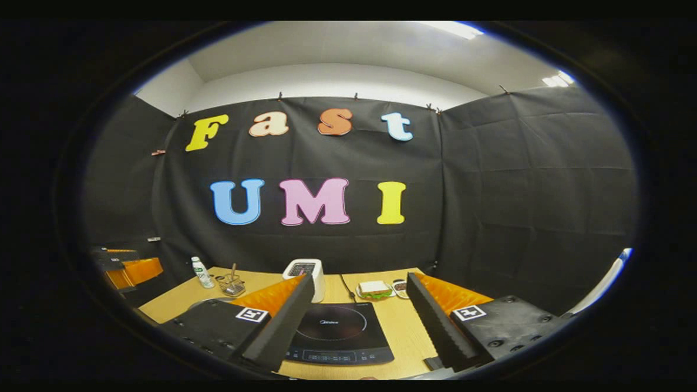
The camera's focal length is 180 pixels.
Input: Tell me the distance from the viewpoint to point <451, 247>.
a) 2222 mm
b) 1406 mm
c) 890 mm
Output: c
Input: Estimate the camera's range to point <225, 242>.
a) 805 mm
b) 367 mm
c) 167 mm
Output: a
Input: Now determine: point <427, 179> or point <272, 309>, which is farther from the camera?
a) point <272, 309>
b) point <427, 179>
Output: b
